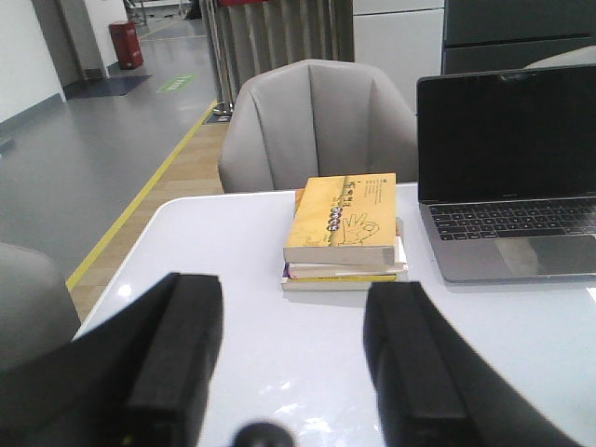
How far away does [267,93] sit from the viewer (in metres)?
1.08

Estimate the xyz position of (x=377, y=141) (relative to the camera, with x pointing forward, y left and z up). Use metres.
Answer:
(1.078, -0.186, 0.146)

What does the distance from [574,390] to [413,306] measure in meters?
0.45

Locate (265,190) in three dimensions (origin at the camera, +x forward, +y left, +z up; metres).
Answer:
(1.105, 0.080, 0.030)

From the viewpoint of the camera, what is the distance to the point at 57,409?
0.06m

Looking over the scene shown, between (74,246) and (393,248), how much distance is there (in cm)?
203.6

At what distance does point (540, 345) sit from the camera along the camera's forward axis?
0.50 meters

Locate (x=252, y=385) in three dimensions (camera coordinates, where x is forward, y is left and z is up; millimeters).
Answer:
(492, 49, -195)

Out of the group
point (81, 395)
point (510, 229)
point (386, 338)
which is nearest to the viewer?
point (81, 395)

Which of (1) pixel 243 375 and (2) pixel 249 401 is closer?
(2) pixel 249 401

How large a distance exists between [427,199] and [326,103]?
0.43m

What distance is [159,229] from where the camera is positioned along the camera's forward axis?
795mm

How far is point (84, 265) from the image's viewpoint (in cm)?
205.5

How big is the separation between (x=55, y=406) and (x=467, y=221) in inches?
28.04

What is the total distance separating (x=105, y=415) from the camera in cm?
7.1

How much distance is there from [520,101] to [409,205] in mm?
233

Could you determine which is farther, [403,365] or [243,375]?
[243,375]

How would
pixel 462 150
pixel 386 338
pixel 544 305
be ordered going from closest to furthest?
1. pixel 386 338
2. pixel 544 305
3. pixel 462 150

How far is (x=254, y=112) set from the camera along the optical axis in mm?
1085

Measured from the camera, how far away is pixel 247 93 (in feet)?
3.58

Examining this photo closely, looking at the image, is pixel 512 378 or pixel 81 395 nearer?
pixel 81 395

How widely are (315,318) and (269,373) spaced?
9.7cm

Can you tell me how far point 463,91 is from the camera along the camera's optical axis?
2.327ft
